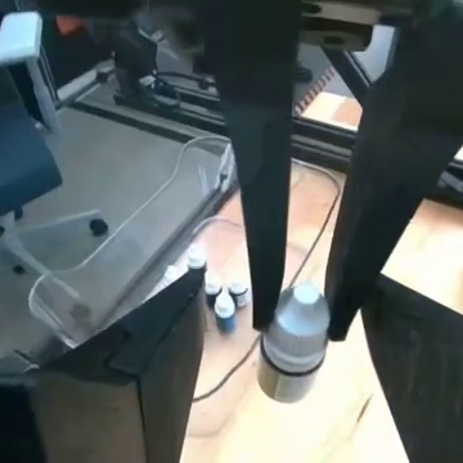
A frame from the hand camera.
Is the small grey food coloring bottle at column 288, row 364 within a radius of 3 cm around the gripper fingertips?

Yes

